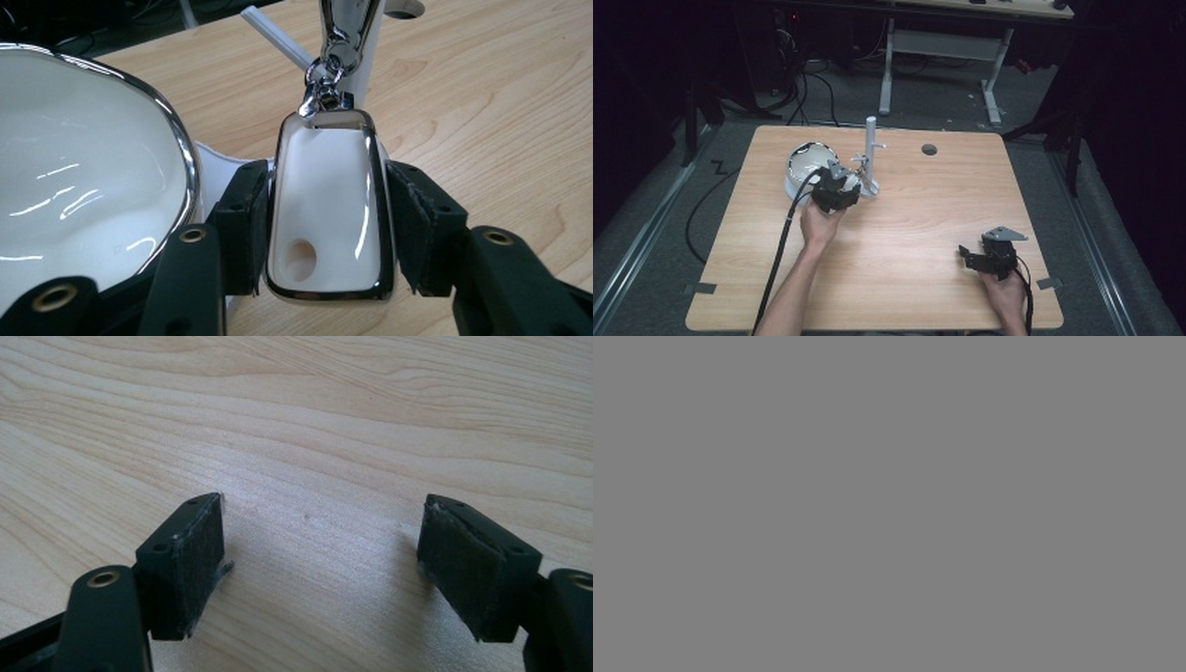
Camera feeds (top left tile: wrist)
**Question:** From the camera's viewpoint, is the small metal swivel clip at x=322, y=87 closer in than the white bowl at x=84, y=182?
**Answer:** Yes.

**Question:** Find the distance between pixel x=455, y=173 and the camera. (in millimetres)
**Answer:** 213 millimetres.

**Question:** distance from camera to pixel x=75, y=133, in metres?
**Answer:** 0.157 metres.

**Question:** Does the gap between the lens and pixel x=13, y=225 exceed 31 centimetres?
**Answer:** No.

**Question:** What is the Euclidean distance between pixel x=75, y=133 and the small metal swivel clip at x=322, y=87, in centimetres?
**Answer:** 13.3 centimetres.

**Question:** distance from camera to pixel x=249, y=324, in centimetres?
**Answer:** 16.3 centimetres.

